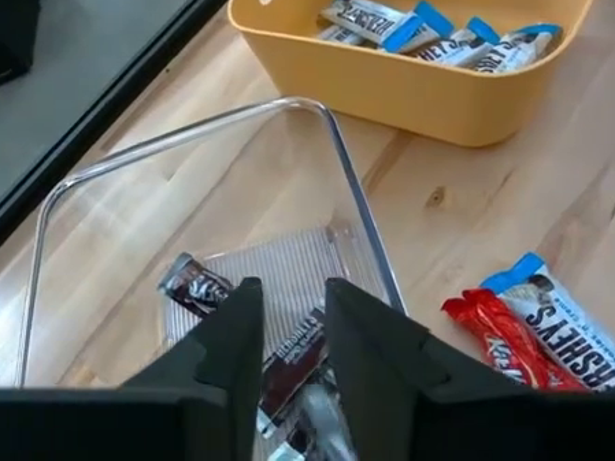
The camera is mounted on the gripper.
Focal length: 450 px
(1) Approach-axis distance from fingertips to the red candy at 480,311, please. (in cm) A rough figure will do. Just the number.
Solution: 9
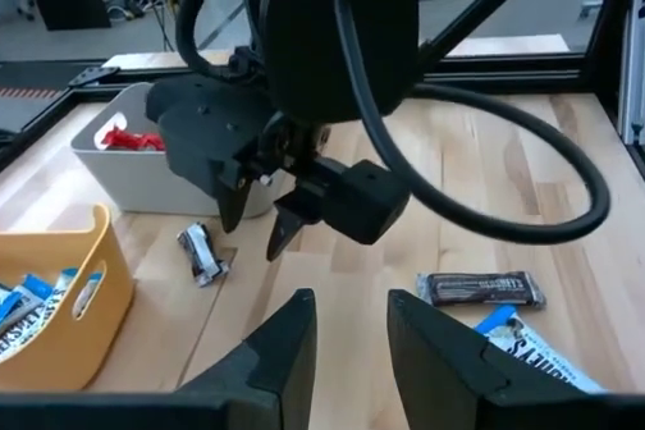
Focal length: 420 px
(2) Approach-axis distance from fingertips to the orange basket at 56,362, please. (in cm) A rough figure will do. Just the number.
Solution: 12
